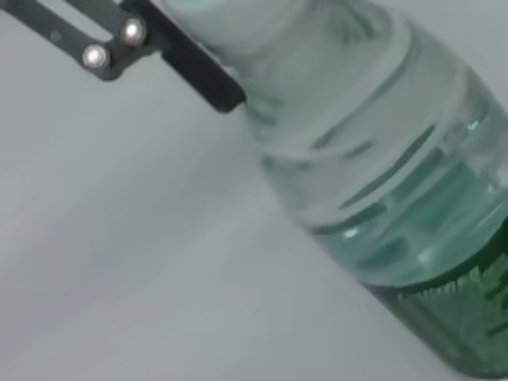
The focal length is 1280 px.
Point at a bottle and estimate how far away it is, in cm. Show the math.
Pixel: (392, 155)
Edges: (325, 248), (486, 88)
Span in pixels = √((486 − 325)² + (248 − 88)²) = 227 px
True span ≈ 5.4 cm
Depth = focal length × true span / span in pixels = 1280 × 5.4 / 227 = 30.4 cm
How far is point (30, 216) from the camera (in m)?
0.601
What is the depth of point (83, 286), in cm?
54.2
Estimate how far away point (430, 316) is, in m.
0.319
